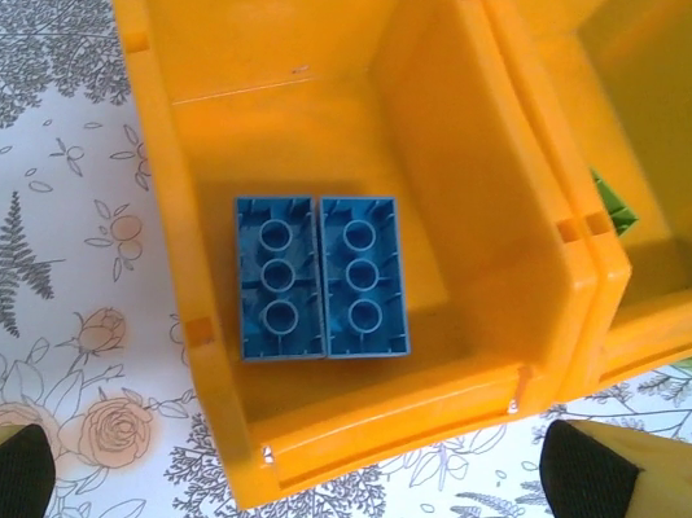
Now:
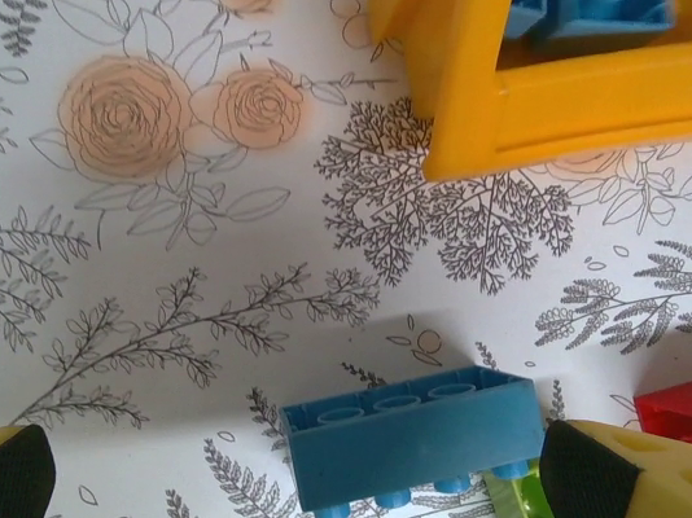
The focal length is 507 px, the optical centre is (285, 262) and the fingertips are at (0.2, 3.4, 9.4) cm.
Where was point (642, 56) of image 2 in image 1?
[379, 408]
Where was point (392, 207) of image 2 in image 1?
[231, 501]
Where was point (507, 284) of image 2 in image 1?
out of view
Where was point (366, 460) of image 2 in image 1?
out of view
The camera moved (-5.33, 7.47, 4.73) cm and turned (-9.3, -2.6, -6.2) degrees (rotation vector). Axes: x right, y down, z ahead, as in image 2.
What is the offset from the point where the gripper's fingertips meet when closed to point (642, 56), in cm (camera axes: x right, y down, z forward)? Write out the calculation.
Same point in image 1: (379, 408)
Lens distortion: small
With the camera's turn undone = (379, 408) rotated by (9.3, 2.6, 6.2) degrees = (388, 333)
Shift in y = 333 - 56 = 277 px
Pixels from centre = 333 - 262 = 71 px
Depth = (focal length × move down - pixels from centre × move ahead) / shift = (507 × 7.47 - 71 × 4.73) / 277 = (3787.29 - 335.83) / 277 = 3451.46 / 277 = 12.5 cm
Right of the camera ≈ 8.9 cm
Down from the camera ≈ -5.2 cm
Offset = (right, down, depth) - fingertips = (8.9, -5.2, 12.5) - (0.2, 3.4, 9.4) = (8.7, -8.6, 3.1) cm
If I closed now, would that point be between the fingertips? no
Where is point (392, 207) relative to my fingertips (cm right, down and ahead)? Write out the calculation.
Same point in image 1: (231, 501)
Lens distortion: small
With the camera's turn undone = (231, 501) rotated by (9.3, 2.6, 6.2) degrees = (237, 401)
Shift in y = 401 - 207 = 194 px
Pixels from centre = 401 - 262 = 139 px
Depth = (focal length × move down - pixels from centre × move ahead) / shift = (507 × 7.47 - 139 × 4.73) / 194 = (3787.29 - 657.47) / 194 = 3129.82 / 194 = 16.1 cm
Right of the camera = (x - centre x) × depth / focal length = (392 - 285) × 16.1 / 507 = 3.4 cm
Down from the camera = (y - centre y) × depth / focal length = (207 - 262) × 16.1 / 507 = -1.7 cm
Offset = (right, down, depth) - fingertips = (3.4, -1.7, 16.1) - (0.2, 3.4, 9.4) = (3.2, -5.1, 6.7) cm
If I closed now, would that point be between the fingertips? no
